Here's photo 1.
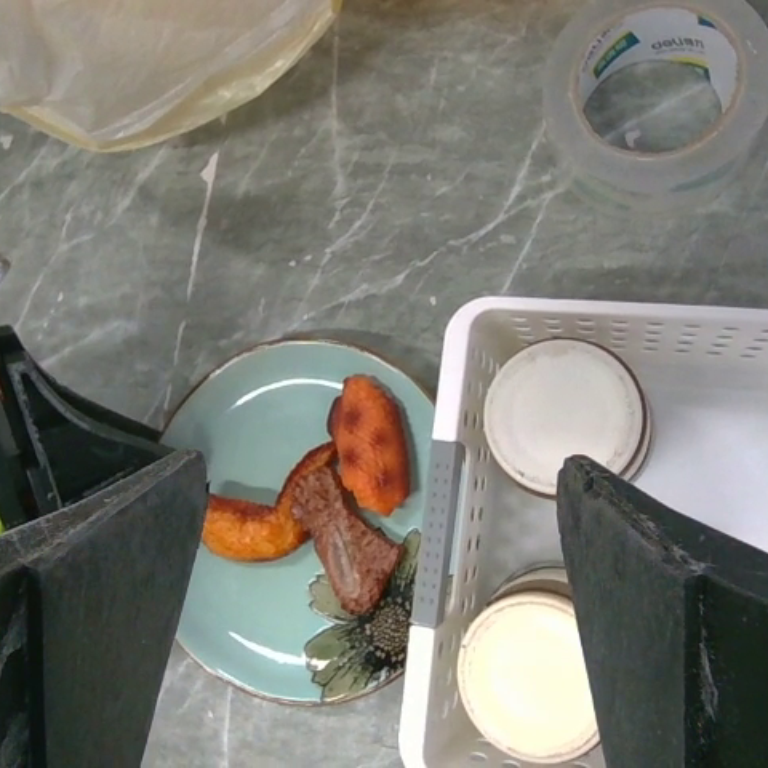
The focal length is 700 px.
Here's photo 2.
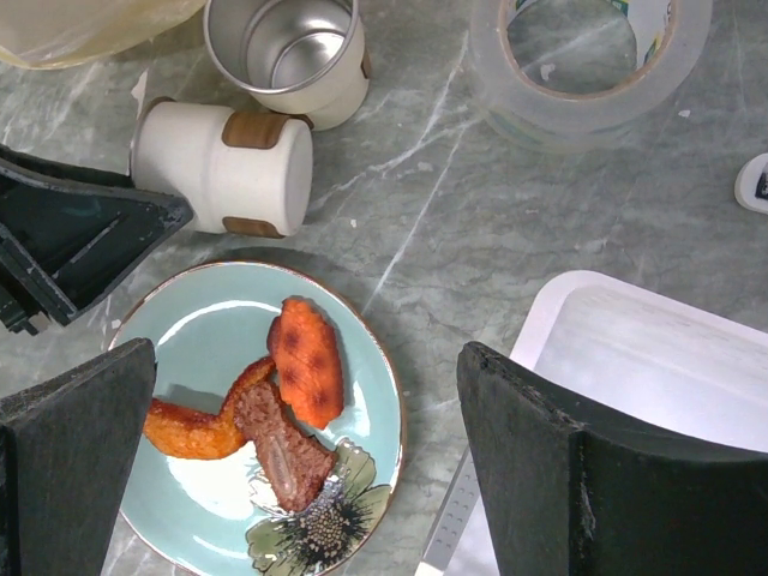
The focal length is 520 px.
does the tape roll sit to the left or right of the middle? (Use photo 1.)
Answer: right
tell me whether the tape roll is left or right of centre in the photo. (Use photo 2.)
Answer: right
